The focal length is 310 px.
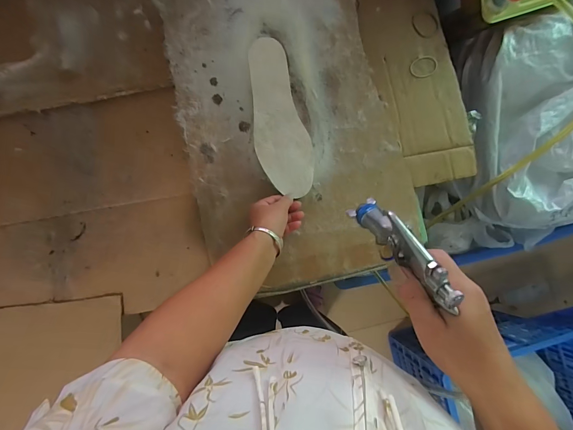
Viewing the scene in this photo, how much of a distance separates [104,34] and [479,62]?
756 millimetres

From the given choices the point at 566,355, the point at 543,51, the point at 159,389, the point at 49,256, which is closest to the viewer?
the point at 159,389

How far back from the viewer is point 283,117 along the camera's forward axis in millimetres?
543

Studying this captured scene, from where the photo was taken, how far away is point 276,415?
218mm

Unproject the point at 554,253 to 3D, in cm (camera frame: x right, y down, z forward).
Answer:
(116.7, 16.6, 135.0)

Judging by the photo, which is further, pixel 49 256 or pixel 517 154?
pixel 517 154

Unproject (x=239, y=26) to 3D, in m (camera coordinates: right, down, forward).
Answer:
(-0.085, -0.337, 0.554)

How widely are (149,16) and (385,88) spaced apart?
454 millimetres

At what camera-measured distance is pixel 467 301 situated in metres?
0.253

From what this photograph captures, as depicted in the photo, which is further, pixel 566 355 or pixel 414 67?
pixel 566 355

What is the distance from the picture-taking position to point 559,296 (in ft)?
4.325

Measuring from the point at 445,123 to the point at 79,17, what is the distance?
70.0 cm

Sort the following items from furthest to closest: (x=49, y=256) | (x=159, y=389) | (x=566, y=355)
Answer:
(x=566, y=355)
(x=49, y=256)
(x=159, y=389)

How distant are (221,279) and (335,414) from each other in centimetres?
18.9

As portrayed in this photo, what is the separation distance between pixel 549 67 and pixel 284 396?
2.439 ft

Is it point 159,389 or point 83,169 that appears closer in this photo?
point 159,389

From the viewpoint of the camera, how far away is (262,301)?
1.219 meters

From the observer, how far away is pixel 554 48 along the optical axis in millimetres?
586

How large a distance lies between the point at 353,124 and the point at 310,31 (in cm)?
18.6

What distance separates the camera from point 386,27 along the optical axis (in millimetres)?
604

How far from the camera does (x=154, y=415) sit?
229 mm

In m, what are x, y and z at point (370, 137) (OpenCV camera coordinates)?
(0.152, -0.141, 0.562)

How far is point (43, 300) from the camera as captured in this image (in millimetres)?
513
